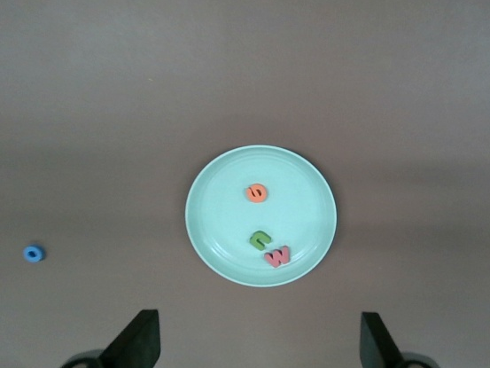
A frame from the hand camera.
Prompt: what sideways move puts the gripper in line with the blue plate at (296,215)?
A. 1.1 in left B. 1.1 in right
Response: B. 1.1 in right

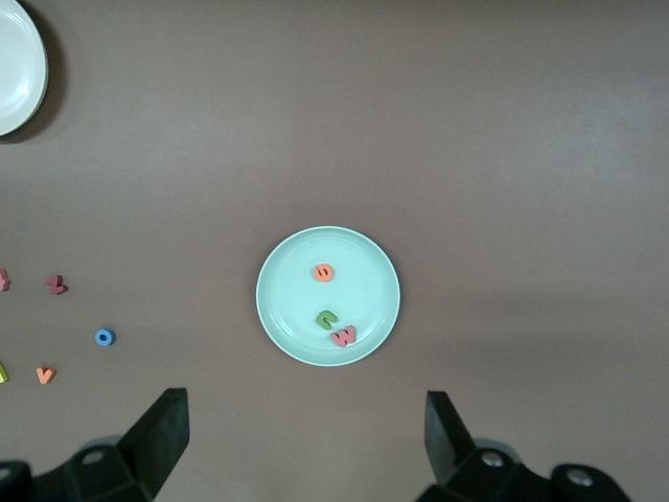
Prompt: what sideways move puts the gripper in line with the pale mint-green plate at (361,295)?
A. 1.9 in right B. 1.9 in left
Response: A. 1.9 in right

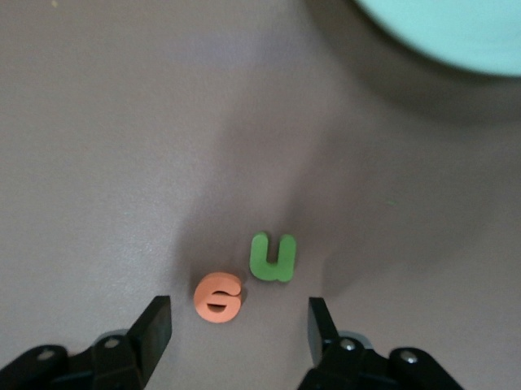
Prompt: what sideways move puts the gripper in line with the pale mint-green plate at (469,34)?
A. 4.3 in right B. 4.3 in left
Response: A. 4.3 in right

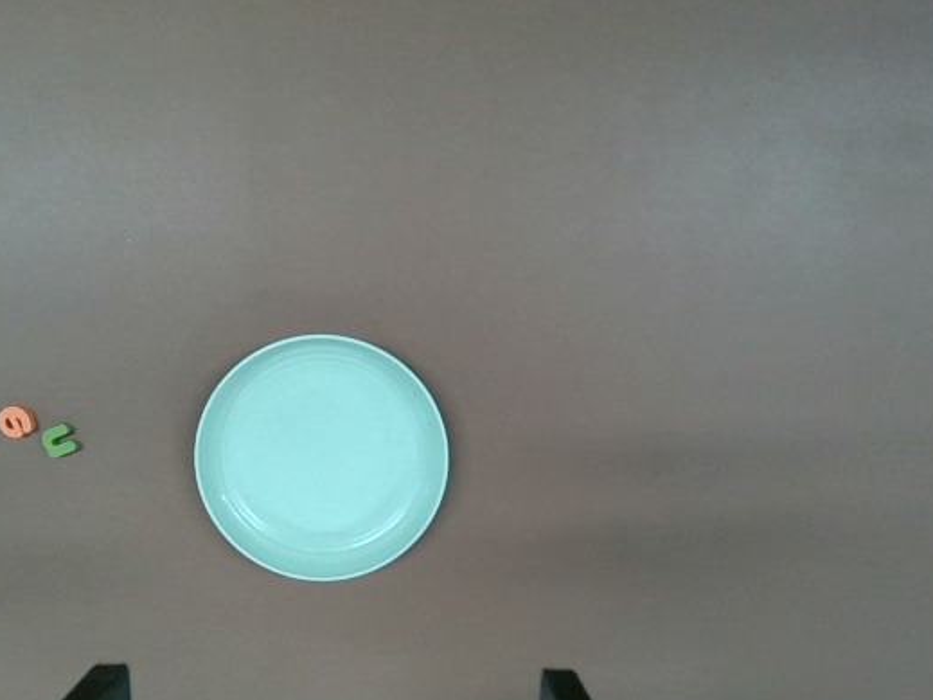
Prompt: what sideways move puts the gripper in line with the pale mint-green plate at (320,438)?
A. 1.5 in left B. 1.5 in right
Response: A. 1.5 in left

